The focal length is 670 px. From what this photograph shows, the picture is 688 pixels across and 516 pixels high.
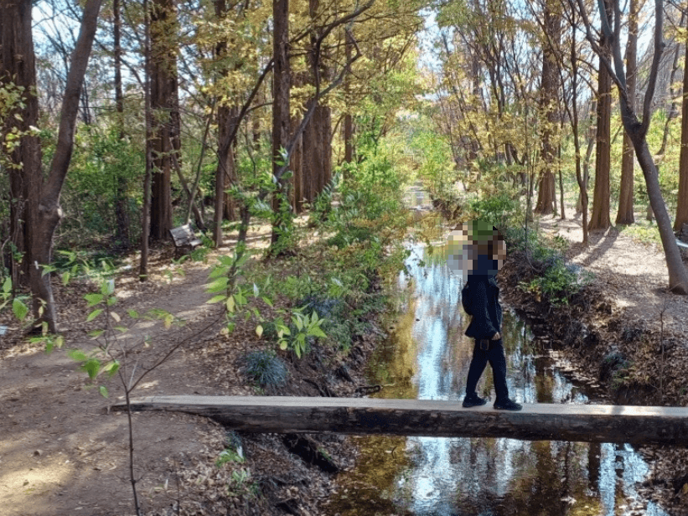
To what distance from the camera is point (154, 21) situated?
510 inches

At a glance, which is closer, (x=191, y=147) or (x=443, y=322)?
(x=443, y=322)

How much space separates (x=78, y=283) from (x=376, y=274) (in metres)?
5.76

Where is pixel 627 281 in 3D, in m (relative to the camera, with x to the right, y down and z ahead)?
(5.01, 0.41, 11.59)

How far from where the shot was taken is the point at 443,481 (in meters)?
6.33

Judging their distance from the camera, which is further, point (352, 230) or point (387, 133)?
point (387, 133)

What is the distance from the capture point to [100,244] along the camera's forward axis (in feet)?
53.7

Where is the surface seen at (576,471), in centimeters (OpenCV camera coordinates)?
(228, 209, 646)

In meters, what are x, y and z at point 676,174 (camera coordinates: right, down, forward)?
(11.95, -2.99, 23.43)

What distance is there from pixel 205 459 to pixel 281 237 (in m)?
3.41

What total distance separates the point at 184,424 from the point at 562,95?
1518cm

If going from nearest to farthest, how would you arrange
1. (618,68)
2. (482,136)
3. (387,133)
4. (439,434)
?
(439,434), (618,68), (482,136), (387,133)

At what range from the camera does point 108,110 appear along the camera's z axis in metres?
14.9

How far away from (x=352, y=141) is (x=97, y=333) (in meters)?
22.8

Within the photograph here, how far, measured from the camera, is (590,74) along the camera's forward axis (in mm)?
18838

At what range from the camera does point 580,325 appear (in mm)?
10560

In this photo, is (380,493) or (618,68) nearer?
(380,493)

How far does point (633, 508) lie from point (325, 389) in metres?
3.80

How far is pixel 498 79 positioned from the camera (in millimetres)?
21179

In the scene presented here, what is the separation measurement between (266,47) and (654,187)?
8329 millimetres

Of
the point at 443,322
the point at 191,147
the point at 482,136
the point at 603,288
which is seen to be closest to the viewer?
the point at 603,288

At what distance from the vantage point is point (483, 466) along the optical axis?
660 centimetres

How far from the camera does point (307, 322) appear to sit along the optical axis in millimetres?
3979
